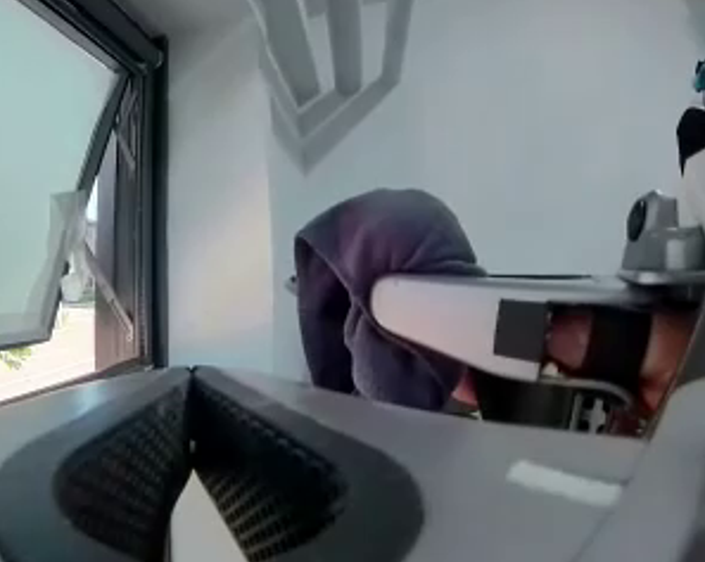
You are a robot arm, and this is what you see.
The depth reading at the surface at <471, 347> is 136 mm.
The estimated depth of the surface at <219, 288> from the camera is 744 mm.
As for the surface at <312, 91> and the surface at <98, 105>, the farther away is the surface at <312, 91>.
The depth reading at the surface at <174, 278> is 748 mm.
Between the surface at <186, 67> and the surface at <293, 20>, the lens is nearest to the surface at <186, 67>.
